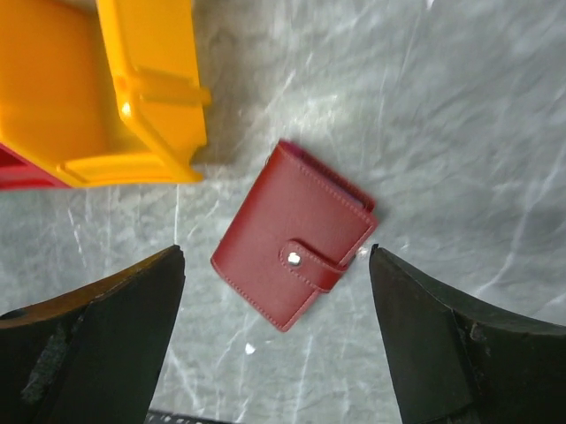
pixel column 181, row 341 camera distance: 30.6 cm.
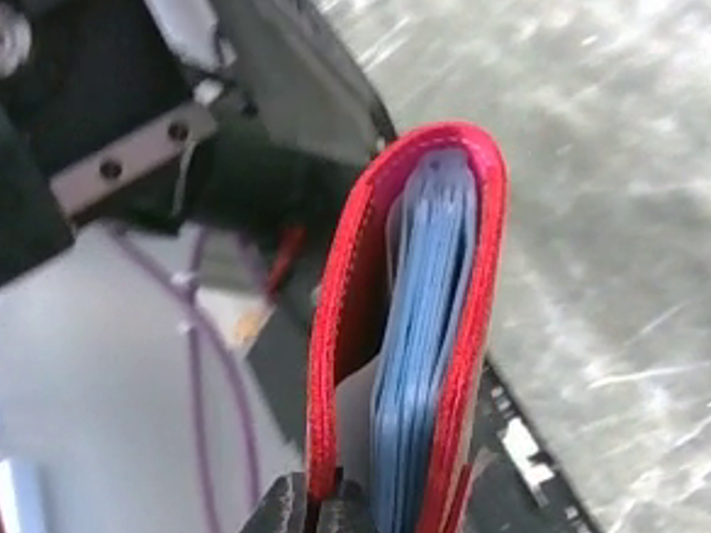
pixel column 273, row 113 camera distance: 22.8 cm.
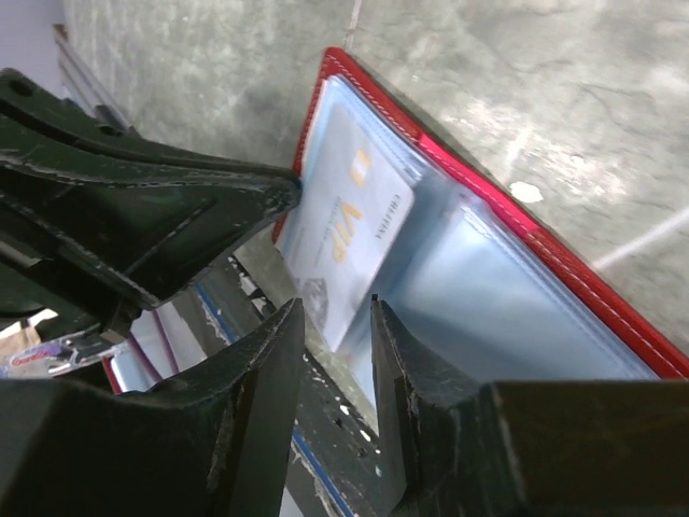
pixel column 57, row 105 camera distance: 16.8 cm.
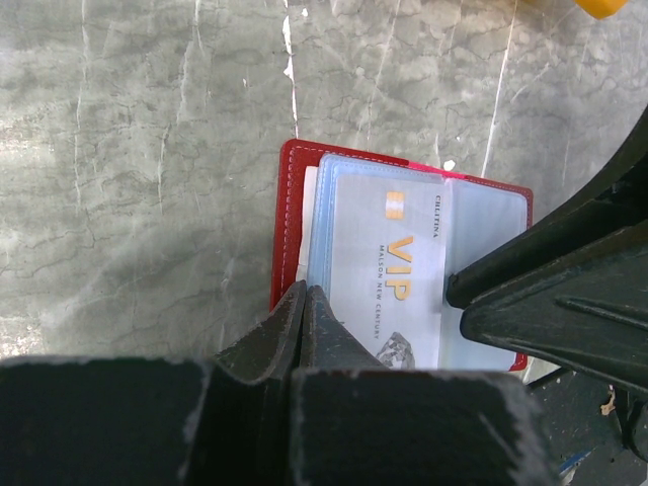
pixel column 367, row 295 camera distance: 15.8 cm.
